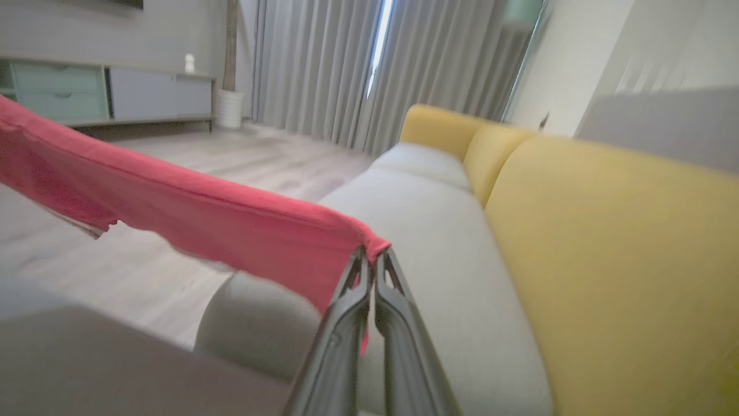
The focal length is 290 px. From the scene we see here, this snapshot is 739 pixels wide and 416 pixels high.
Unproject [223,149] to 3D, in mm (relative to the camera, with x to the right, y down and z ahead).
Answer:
(-1165, -647, 2241)

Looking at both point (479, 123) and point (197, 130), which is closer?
point (479, 123)

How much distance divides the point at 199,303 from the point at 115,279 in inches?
10.76

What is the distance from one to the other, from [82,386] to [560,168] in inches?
37.65

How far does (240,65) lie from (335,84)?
1046mm

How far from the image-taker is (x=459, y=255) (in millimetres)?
669

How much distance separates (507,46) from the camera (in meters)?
2.772

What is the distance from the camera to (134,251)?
963 mm

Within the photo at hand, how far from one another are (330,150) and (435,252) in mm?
2672

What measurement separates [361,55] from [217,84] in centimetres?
152.7

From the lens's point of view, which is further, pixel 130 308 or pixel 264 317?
pixel 130 308

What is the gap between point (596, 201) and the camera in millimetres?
523

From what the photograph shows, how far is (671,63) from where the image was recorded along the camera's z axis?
1.127 m

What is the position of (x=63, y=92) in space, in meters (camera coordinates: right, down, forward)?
(-1.693, -0.766, 1.471)

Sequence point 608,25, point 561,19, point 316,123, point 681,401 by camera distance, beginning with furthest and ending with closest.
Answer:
point 316,123
point 561,19
point 608,25
point 681,401

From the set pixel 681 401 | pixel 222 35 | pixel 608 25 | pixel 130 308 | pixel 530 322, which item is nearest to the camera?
pixel 681 401

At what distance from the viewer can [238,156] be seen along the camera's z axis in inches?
85.54

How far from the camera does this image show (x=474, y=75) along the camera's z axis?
115.24 inches

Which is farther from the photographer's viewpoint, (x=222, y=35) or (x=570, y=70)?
(x=222, y=35)

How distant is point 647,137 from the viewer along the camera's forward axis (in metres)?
0.864

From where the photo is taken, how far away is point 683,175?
41.7 cm

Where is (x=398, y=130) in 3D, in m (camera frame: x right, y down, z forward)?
(0.323, -1.157, 3.286)

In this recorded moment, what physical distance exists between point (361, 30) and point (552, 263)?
329.6 cm
